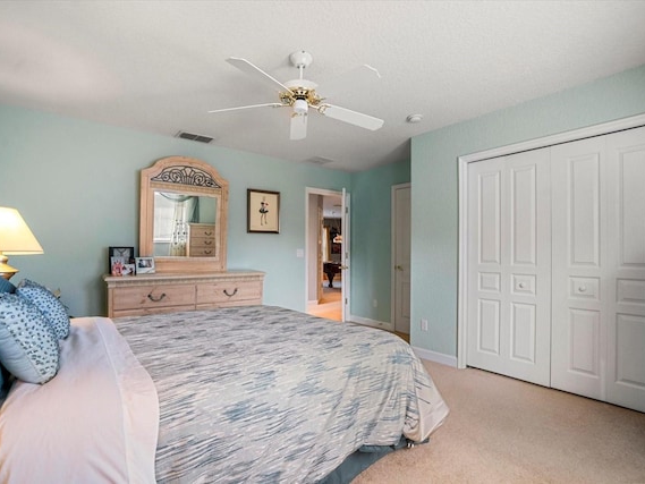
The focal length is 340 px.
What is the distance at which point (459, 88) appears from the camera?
2593 mm

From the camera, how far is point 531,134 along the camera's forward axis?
2.83 meters

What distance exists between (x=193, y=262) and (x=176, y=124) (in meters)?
1.49

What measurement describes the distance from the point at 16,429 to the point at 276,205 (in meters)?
3.88

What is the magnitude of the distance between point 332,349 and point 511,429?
56.6 inches

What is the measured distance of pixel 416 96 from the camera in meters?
2.74

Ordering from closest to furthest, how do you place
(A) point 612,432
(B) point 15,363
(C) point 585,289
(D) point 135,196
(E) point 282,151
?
(B) point 15,363, (A) point 612,432, (C) point 585,289, (D) point 135,196, (E) point 282,151

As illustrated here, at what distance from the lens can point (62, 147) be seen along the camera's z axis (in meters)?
3.31

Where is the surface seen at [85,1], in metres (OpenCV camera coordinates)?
(-1.18, -1.20, 1.75)

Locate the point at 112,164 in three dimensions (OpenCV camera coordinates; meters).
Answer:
(-2.13, -0.78, 3.56)

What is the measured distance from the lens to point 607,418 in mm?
2277

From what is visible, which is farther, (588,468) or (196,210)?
(196,210)

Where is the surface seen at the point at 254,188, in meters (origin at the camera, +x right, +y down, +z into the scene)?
(-0.89, -0.70, 4.53)

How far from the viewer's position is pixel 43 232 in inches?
127

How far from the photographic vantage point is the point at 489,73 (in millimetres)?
2353

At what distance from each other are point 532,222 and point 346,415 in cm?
235

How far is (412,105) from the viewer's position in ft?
9.58

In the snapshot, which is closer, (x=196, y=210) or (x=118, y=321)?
(x=118, y=321)

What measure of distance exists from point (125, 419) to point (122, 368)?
1.01 ft

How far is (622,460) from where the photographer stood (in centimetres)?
182

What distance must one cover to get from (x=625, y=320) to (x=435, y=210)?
1.76 meters

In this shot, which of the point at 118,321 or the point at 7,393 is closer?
the point at 7,393

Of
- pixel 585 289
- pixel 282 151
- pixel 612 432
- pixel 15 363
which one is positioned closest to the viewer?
pixel 15 363
